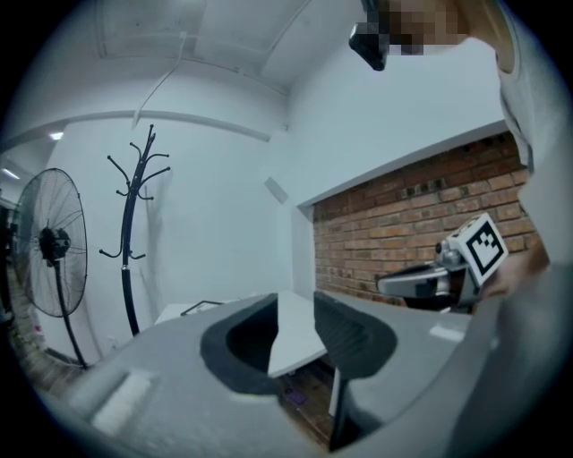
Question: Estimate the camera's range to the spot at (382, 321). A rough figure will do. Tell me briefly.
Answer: I'd say 2 inches.

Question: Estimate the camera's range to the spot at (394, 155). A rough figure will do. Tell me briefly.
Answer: I'd say 17 inches.

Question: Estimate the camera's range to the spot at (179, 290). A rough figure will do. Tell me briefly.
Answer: I'd say 26 inches.

